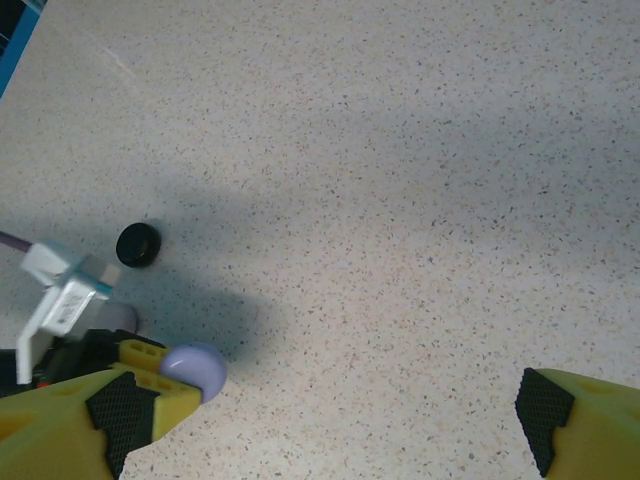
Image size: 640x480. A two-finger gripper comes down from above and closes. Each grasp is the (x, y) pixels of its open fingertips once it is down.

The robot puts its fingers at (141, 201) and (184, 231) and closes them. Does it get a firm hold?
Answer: No

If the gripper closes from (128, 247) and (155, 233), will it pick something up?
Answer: No

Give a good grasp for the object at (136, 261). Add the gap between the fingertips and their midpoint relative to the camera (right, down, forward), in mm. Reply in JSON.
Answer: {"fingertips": [[128, 276], [156, 217]], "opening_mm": 70, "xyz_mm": [-194, 3, 424]}

